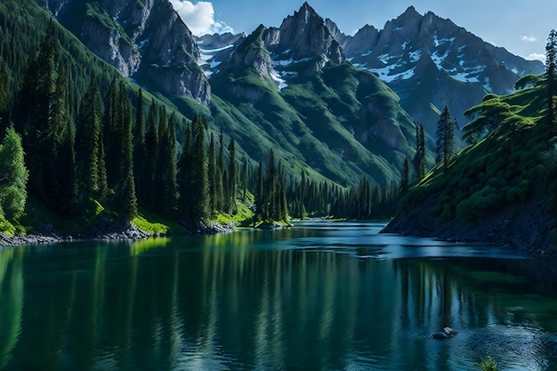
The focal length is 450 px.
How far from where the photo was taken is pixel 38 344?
83.6 feet

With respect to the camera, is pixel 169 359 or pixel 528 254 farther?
pixel 528 254

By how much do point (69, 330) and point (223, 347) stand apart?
10.5 m

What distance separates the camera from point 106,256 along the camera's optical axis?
213 ft

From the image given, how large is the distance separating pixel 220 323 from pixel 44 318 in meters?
12.5

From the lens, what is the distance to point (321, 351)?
2536 centimetres

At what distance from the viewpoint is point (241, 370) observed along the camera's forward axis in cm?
2211

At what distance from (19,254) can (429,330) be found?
58105 millimetres

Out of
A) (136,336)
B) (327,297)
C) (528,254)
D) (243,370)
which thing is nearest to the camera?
(243,370)

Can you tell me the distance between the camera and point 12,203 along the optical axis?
78.2m

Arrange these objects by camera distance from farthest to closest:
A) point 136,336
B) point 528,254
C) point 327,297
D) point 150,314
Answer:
point 528,254, point 327,297, point 150,314, point 136,336

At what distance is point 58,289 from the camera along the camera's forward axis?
41094 mm

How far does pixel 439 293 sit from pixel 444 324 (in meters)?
10.7

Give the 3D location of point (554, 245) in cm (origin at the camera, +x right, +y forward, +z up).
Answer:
(3886, 6281, -851)

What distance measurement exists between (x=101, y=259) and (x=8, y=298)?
25240 mm

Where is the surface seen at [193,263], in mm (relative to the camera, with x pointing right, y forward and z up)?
(-11381, 59812, -10487)

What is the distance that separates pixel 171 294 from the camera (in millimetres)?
40281

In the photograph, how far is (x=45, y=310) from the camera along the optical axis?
33.5m

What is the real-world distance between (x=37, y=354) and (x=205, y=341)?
29.4 feet

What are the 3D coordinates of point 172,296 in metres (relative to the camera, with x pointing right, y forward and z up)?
(-9.32, 39.12, -9.74)

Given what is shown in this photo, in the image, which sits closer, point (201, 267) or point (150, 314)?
point (150, 314)

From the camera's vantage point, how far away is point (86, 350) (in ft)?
81.1

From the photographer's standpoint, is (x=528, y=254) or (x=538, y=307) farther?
(x=528, y=254)
